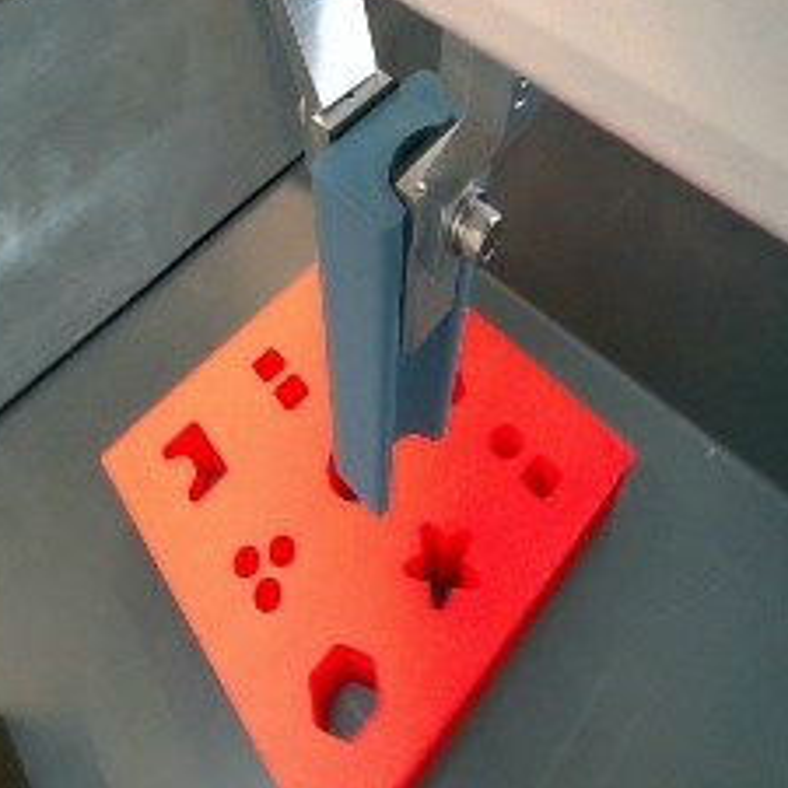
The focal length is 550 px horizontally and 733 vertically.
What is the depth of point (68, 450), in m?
0.407
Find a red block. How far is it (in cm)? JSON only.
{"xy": [295, 593], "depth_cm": 28.9}
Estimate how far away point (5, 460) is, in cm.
40.8
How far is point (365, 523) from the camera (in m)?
0.304
